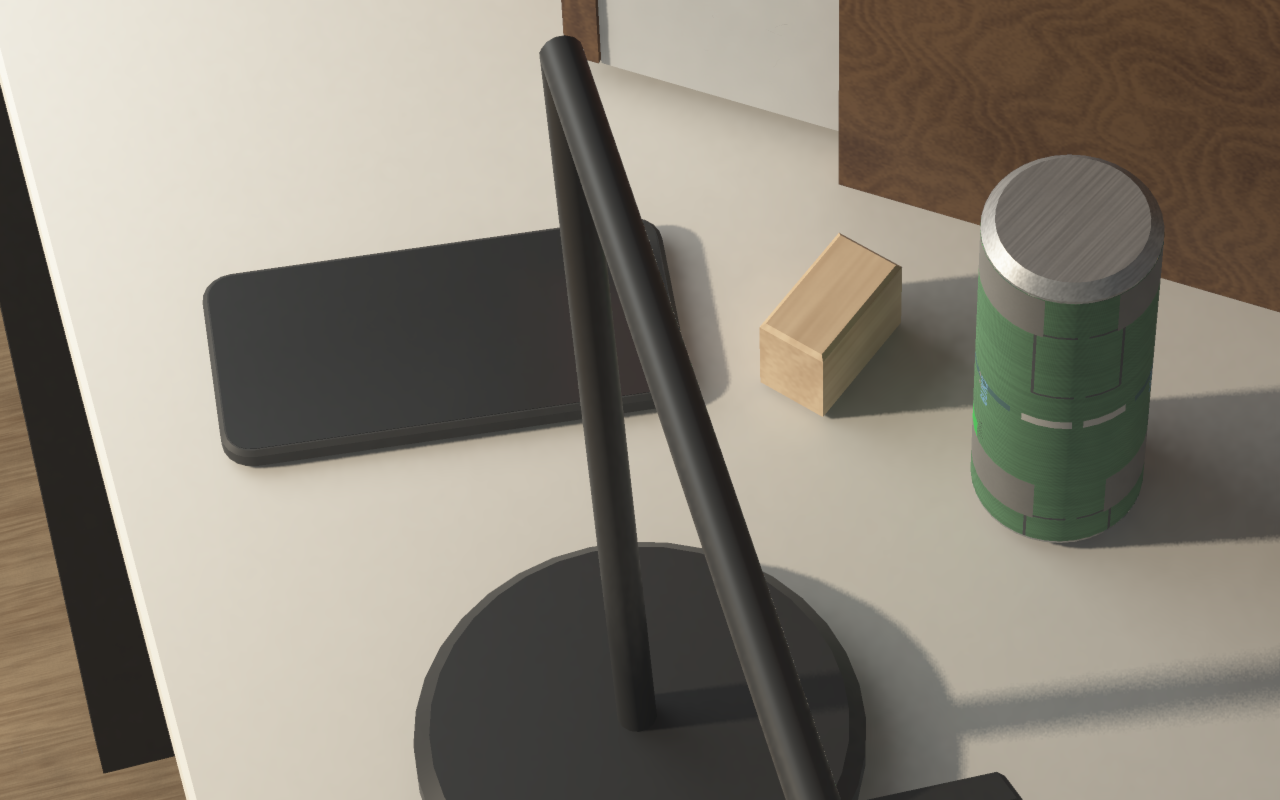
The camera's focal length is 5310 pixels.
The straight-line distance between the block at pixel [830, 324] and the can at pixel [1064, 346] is 0.12 meters.
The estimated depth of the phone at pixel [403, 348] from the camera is 1.66 meters.
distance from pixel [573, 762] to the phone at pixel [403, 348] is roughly 0.17 meters
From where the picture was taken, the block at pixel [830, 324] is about 1.63 meters away.
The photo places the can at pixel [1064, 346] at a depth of 1.54 meters.
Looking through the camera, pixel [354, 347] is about 1.66 meters away.
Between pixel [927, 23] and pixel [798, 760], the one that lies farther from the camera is pixel [927, 23].
